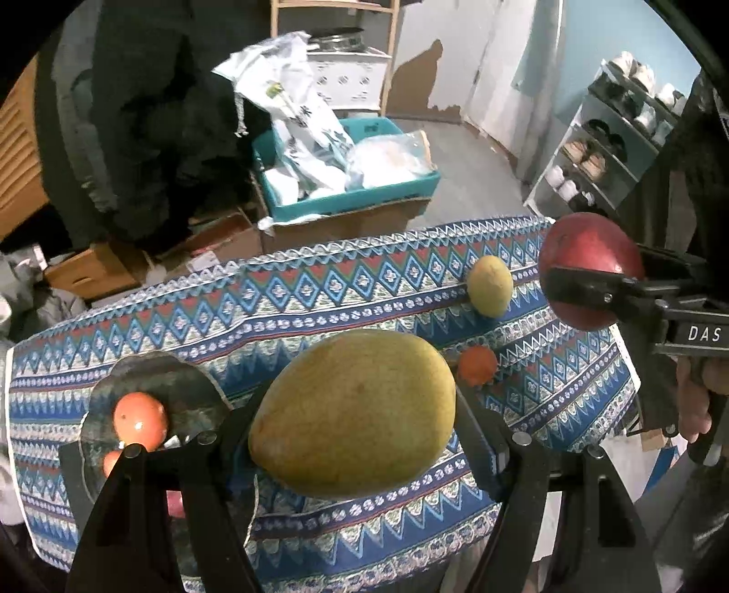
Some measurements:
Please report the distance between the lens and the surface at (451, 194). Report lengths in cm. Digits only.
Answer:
108.4
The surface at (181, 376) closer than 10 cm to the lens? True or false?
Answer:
False
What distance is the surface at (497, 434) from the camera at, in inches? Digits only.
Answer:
2.9
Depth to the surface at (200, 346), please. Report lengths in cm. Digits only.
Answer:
28.7
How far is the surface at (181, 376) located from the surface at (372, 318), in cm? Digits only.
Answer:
22.9
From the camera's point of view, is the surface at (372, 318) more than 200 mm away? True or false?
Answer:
True
